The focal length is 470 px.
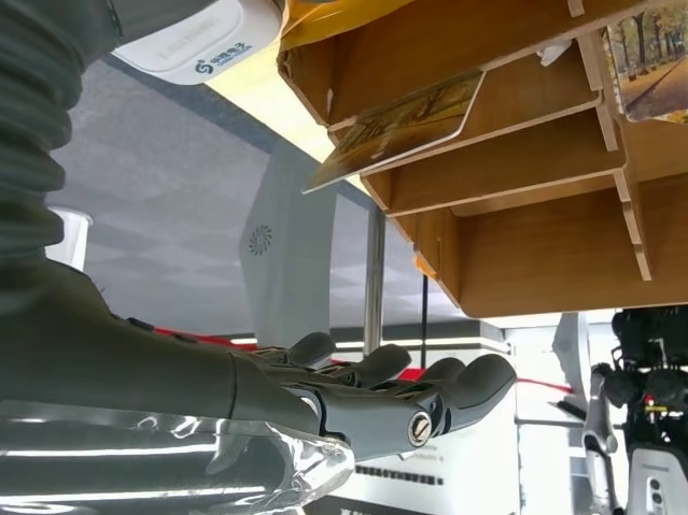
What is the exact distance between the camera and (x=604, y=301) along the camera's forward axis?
0.707 ft

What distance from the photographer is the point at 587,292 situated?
0.222 m

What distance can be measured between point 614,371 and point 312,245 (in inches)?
51.87

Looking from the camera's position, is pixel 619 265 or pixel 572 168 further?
pixel 619 265

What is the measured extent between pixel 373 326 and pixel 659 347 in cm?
110.3

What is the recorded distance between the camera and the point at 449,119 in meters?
0.128

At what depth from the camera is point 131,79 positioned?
1.781 m

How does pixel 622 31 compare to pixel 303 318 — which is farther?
pixel 303 318

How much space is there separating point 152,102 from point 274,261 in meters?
1.001

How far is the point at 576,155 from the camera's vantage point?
169mm

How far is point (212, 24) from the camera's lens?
217mm

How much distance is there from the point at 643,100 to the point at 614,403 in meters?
1.924

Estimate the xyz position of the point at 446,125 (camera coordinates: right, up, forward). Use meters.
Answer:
(0.028, 0.036, 0.126)

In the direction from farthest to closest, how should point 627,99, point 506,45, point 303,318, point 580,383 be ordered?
point 580,383 → point 303,318 → point 627,99 → point 506,45

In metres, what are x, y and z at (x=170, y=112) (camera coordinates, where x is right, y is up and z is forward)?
(-0.718, 0.605, 1.978)

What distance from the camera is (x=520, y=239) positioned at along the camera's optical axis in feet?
0.825

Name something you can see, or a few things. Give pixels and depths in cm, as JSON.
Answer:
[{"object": "box", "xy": [562, 247], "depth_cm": 23.5}]

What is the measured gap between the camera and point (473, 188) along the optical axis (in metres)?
0.194
